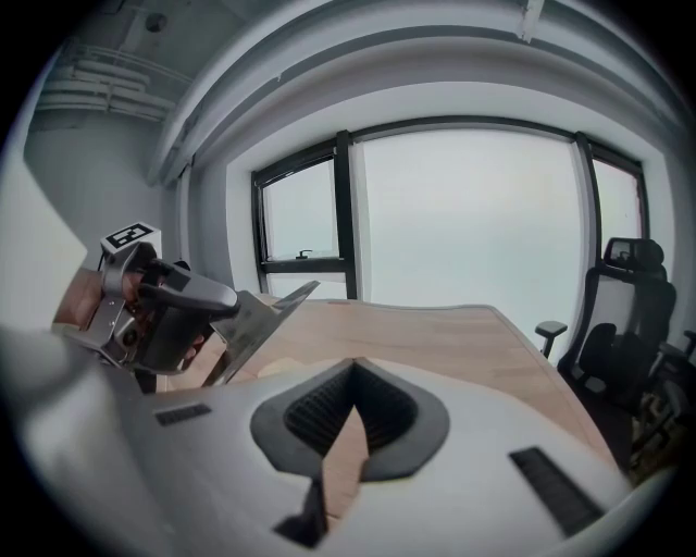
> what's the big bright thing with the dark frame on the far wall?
a window
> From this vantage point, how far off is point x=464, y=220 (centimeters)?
81.6 cm
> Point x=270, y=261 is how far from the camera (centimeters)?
135.4 cm
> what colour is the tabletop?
light brown wood
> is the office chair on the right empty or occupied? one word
empty
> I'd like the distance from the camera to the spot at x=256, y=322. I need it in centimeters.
15.5 cm
